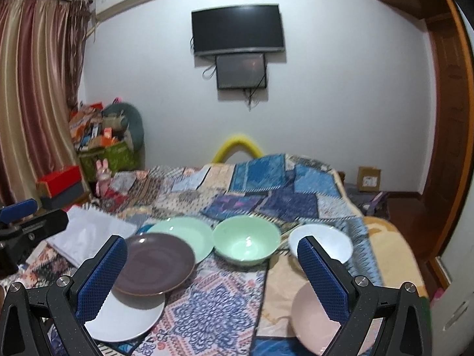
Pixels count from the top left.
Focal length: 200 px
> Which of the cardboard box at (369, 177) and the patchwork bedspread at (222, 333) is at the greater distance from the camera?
The cardboard box
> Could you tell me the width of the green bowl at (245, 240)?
Approximately 14.0 centimeters
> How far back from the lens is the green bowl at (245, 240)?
Approximately 46.0 centimeters
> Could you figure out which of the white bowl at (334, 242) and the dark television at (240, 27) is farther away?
The dark television
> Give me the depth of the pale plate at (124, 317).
Approximately 28.0 centimeters
